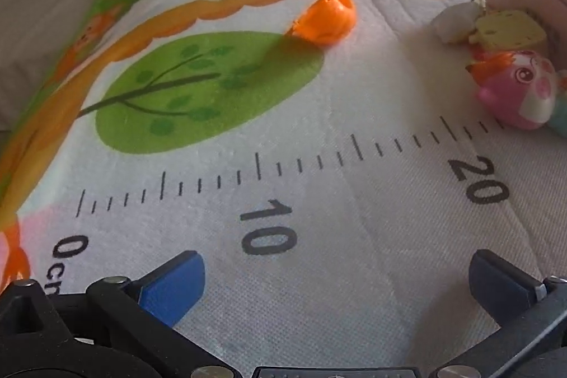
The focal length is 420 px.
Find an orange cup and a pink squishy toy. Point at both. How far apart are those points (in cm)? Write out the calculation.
Orange cup: at (326, 22), depth ≈ 27.0 cm
Pink squishy toy: at (530, 92), depth ≈ 18.8 cm
Offset in the image plane ≈ 11.7 cm
Depth offset = 27.0 - 18.8 = 8.2 cm
Total distance = √(offset in the image plane² + depth offset²) = √(11.7² + 8.2²) = 14.3 cm
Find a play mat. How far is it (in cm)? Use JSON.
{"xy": [334, 209], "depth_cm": 18.4}
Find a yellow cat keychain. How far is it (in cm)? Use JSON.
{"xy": [502, 27], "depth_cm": 24.8}
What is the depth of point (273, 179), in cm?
20.0
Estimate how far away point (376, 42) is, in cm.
29.0
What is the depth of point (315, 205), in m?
0.187
